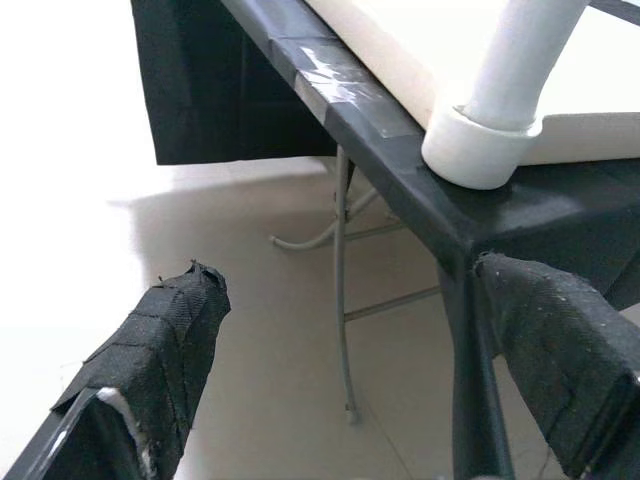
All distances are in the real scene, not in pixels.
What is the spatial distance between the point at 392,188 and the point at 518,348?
0.143m

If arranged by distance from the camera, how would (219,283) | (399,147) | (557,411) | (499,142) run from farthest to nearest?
1. (399,147)
2. (499,142)
3. (219,283)
4. (557,411)

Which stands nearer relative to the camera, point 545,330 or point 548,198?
point 545,330

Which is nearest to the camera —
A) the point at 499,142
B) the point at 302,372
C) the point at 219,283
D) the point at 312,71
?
the point at 219,283

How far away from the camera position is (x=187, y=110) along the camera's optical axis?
0.893 m

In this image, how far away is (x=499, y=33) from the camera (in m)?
0.175

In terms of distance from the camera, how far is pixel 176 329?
2.89 inches

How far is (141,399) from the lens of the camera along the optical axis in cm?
6.3

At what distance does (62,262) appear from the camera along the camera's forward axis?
0.930 m

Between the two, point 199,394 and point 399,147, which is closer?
point 199,394

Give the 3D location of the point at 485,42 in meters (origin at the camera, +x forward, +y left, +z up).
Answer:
(0.185, -0.075, 0.091)

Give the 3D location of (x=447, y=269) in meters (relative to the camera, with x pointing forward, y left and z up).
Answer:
(0.196, -0.061, -0.014)

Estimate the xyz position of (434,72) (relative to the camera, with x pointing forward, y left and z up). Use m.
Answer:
(0.245, -0.068, 0.102)

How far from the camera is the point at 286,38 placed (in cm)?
33.5

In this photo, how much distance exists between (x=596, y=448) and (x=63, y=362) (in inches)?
36.78

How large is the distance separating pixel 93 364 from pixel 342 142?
21.7cm

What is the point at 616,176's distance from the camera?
252mm

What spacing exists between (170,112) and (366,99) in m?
0.759

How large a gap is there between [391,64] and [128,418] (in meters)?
0.280

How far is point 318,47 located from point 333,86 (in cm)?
6.9

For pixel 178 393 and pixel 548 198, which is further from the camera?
pixel 548 198

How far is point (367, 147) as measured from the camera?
234mm

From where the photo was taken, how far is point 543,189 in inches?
8.88
